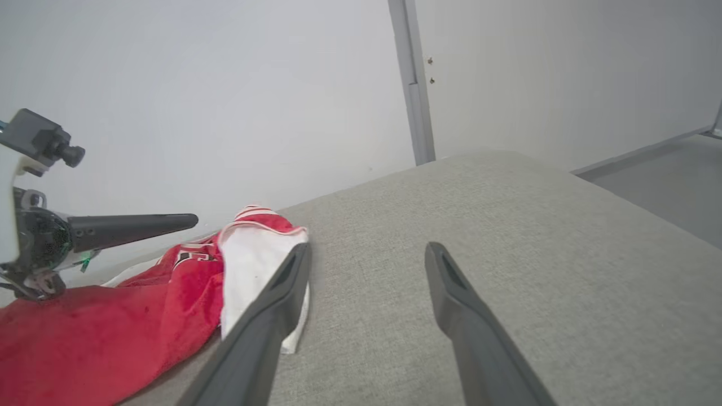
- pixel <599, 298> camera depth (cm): 19.4
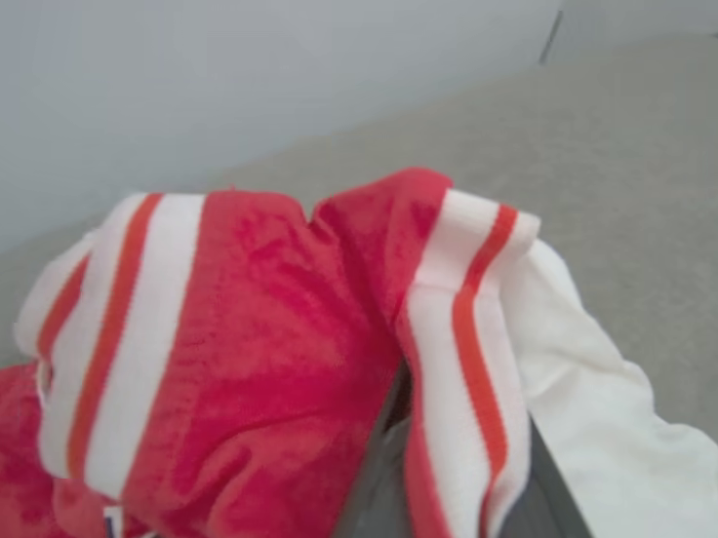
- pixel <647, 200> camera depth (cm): 30.8
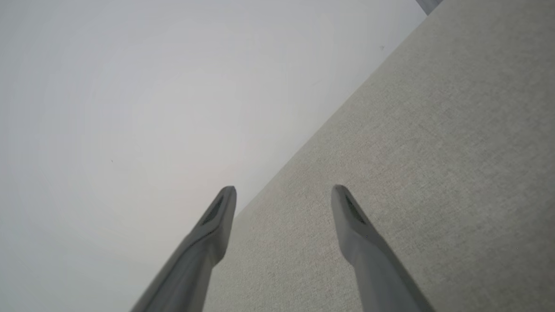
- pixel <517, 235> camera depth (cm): 13.1
